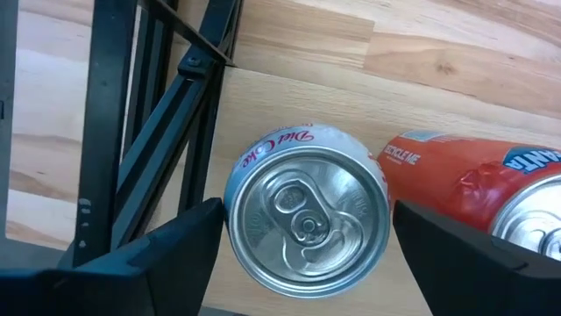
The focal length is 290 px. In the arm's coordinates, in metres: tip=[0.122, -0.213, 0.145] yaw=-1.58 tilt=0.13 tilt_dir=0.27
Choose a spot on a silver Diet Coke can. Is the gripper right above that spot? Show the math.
Silver Diet Coke can: at (306, 208)
Where the gripper would land: (309, 210)
Gap right in the picture ≈ -0.002 m
Gap up in the picture ≈ 0.005 m
Picture right, in the arm's axes = (cos(yaw), sin(yaw)) = (cos(-1.58), sin(-1.58)) = (-0.009, -1.000)
Picture up, in the arm's axes = (-sin(yaw), cos(yaw)) = (1.000, -0.009)
Move = gap right × picture right + gap up × picture up = -0.002 × (-0.009, -1.000) + 0.005 × (1.000, -0.009) = (0.005, 0.002) m
New position = tip + move = (0.122, -0.213) + (0.005, 0.002) = (0.127, -0.211) m
Length of the move = √(0.005² + 0.002²) = 0.005 m
Lined up (within 0.02 m)? 0.005 < 0.02, so yes
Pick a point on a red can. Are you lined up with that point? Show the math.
Red can: at (474, 190)
Where the gripper would land: (309, 210)
Gap right in the picture ≈ 0.062 m
Gap up in the picture ≈ 0.008 m
Picture right, in the arm's axes = (cos(yaw), sin(yaw)) = (cos(-1.58), sin(-1.58)) = (-0.009, -1.000)
Picture up, in the arm's axes = (-sin(yaw), cos(yaw)) = (1.000, -0.009)
Move = gap right × picture right + gap up × picture up = 0.062 × (-0.009, -1.000) + 0.008 × (1.000, -0.009) = (0.007, -0.062) m
New position = tip + move = (0.122, -0.213) + (0.007, -0.062) = (0.129, -0.275) m
Length of the move = √(0.007² + (-0.062)²) = 0.062 m
Lined up (within 0.02 m)? 0.062 ≥ 0.02, so no
